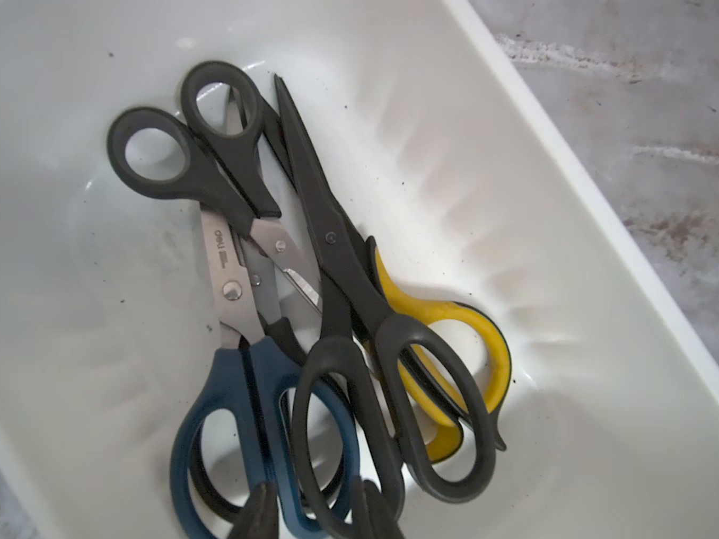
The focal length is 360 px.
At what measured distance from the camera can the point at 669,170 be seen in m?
0.180

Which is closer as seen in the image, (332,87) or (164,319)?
(164,319)

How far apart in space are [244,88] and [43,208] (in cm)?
8.9

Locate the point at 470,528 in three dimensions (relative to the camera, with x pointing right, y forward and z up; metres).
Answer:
(0.045, 0.148, -0.101)

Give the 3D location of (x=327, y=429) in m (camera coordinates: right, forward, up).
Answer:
(-0.014, 0.142, -0.061)

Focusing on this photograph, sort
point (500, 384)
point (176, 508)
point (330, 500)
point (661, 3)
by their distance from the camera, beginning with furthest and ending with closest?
point (661, 3)
point (500, 384)
point (330, 500)
point (176, 508)

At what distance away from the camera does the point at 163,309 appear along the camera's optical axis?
5.38 inches

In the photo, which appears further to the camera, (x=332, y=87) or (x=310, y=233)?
(x=332, y=87)

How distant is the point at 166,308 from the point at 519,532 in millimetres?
170

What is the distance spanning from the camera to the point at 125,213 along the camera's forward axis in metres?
0.138

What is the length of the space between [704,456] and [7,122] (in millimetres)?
222

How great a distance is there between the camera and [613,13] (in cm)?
18.5

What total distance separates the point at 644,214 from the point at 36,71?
0.782 ft

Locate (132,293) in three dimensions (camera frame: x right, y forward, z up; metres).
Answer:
(-0.093, 0.135, -0.009)

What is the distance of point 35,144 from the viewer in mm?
114

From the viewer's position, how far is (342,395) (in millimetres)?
125

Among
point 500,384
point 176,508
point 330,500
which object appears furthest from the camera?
point 500,384

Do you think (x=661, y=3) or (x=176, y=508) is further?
(x=661, y=3)

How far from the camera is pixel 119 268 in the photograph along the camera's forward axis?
0.136 metres

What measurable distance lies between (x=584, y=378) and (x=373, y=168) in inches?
4.39

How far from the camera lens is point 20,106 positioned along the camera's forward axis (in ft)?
0.339

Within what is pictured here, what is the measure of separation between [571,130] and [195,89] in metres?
0.163

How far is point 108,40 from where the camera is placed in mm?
111
